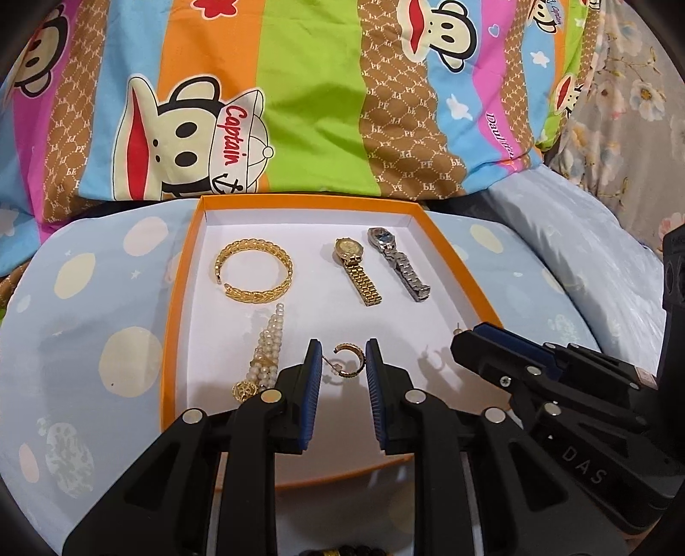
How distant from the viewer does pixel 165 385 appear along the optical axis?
0.09m

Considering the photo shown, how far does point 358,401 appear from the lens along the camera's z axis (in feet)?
0.46

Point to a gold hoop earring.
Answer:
(351,360)

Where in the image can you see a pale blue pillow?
(578, 256)

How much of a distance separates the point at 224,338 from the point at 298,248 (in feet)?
0.32

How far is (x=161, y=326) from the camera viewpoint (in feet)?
0.46

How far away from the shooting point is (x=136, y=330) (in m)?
0.13

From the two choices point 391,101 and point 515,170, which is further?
point 515,170

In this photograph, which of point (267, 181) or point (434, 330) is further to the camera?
point (267, 181)

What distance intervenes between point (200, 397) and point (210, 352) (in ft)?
0.10

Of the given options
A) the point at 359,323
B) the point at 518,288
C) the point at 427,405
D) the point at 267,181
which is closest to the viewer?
the point at 427,405

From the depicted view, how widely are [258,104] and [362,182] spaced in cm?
17.6

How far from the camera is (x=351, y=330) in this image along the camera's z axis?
0.17m

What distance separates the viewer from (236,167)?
0.28m

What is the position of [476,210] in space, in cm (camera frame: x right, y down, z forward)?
(22.4, -11.2, 39.1)

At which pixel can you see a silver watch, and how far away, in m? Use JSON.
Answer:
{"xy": [398, 263], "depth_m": 0.218}

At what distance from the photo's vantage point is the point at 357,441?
0.12m

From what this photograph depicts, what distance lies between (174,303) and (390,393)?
0.393 feet

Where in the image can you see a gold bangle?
(254,270)

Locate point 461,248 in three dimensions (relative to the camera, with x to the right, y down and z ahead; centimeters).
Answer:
(13.1, -3.2, 26.9)

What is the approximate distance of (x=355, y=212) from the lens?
0.24 m

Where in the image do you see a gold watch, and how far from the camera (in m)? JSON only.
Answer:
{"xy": [358, 271], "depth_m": 0.206}

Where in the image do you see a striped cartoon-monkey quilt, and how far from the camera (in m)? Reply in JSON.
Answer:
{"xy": [300, 98], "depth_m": 0.280}
